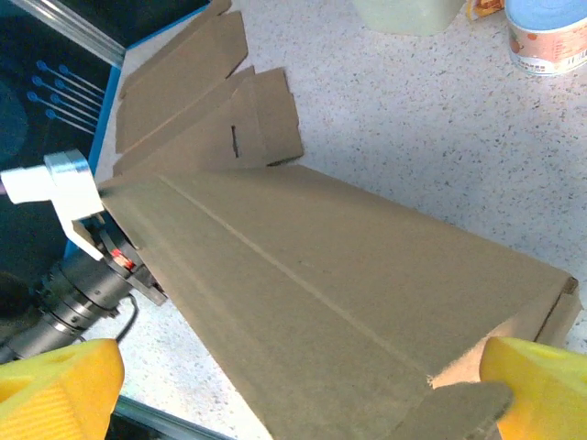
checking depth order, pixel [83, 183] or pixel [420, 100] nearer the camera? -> pixel [83, 183]
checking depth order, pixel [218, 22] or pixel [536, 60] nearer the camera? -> pixel [536, 60]
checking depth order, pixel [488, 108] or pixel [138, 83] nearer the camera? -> pixel [488, 108]
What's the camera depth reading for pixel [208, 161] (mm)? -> 564
